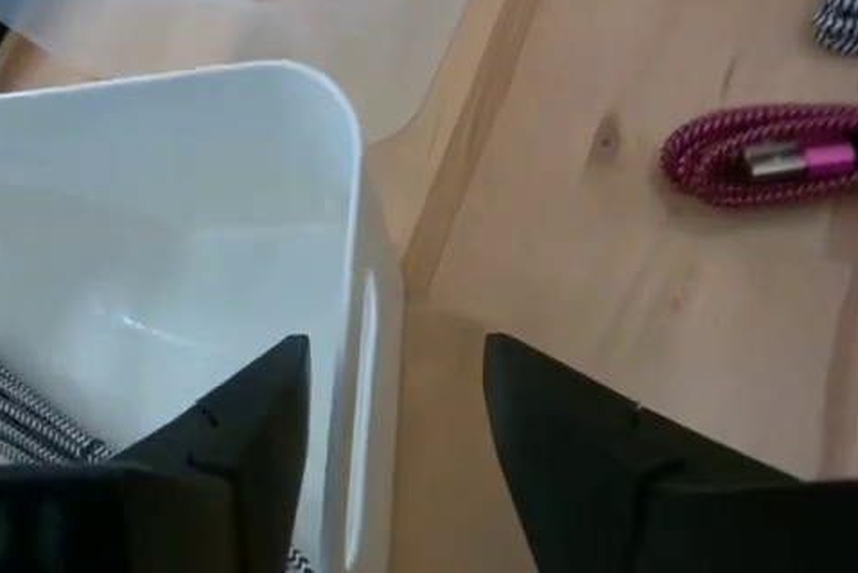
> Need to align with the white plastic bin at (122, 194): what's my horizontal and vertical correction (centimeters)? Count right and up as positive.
-8.4, +0.9
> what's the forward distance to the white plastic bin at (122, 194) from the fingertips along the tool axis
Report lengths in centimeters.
9.0
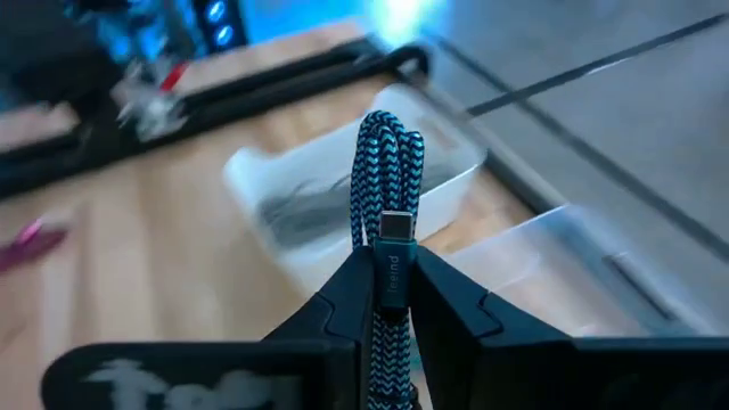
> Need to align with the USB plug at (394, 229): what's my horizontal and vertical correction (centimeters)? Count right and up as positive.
-0.2, +1.6
